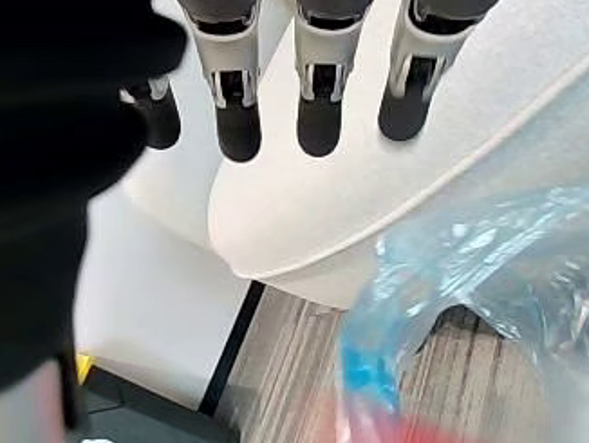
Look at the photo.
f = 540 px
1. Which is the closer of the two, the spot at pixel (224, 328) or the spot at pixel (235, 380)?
It's the spot at pixel (235, 380).
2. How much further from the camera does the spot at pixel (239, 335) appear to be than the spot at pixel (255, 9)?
That's about 135.3cm.
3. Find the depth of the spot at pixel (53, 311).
That's 6.1cm.
